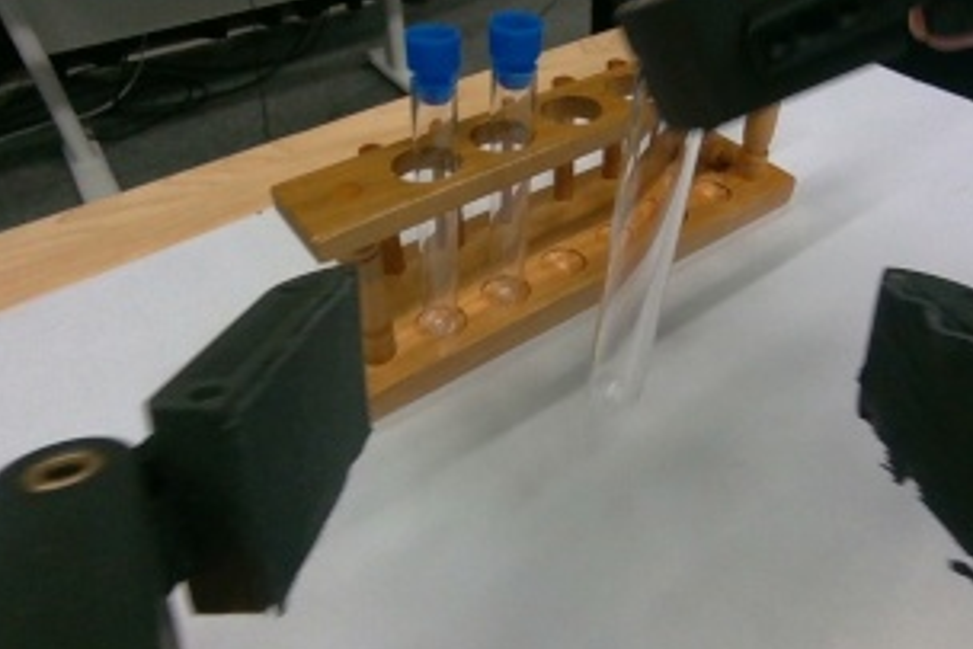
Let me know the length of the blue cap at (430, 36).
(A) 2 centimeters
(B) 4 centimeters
A
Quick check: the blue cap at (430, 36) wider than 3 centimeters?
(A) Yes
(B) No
B
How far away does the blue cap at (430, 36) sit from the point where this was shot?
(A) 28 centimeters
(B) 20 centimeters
B
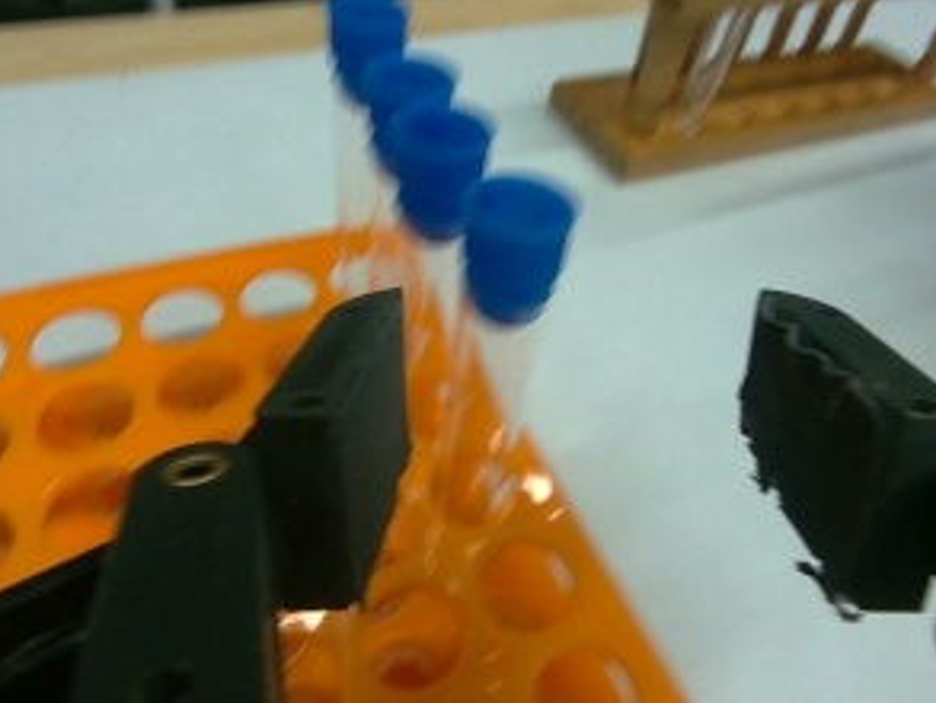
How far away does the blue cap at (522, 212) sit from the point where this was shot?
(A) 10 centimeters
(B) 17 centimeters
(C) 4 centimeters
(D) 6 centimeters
A
